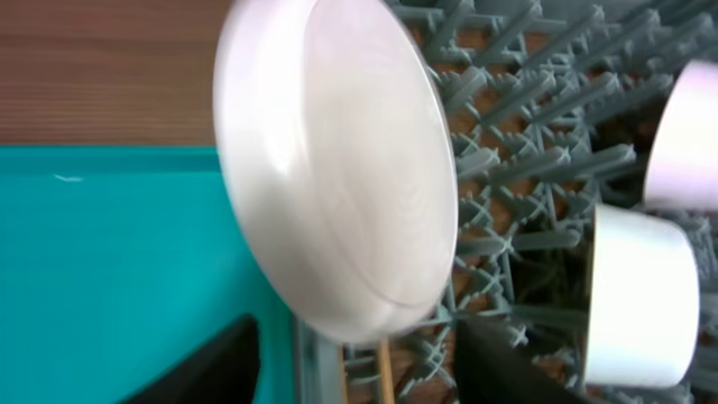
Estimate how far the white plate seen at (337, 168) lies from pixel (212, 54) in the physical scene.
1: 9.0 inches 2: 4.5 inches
1
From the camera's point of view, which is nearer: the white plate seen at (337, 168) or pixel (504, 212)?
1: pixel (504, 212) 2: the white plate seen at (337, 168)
2
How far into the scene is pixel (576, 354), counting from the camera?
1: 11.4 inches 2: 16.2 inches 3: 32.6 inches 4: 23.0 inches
1
